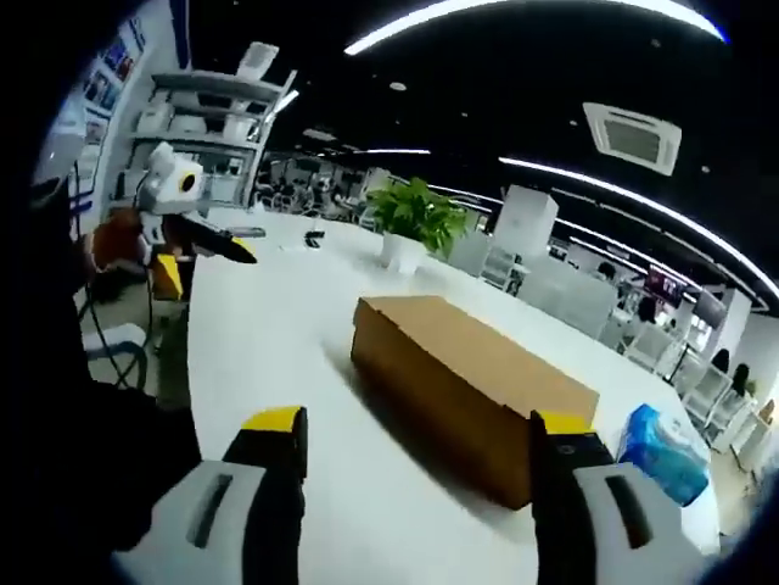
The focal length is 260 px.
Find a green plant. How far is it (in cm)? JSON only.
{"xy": [412, 212], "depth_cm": 78.5}
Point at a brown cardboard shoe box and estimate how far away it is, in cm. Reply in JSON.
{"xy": [458, 383], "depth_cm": 21.8}
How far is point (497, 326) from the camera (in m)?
0.68
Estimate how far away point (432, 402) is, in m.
0.24
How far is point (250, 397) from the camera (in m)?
0.22
